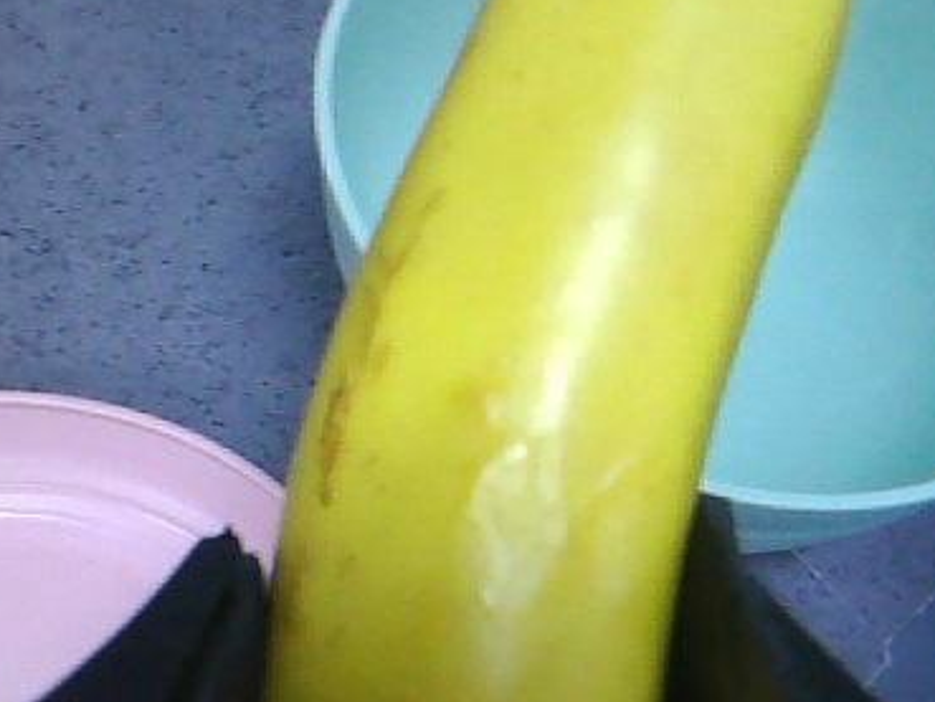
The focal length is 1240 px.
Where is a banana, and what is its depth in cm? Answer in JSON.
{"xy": [495, 475], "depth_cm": 10.2}
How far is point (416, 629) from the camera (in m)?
0.100
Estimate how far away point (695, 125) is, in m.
0.114
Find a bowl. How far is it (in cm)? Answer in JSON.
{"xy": [933, 328], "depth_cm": 34.0}
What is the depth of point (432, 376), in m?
0.106
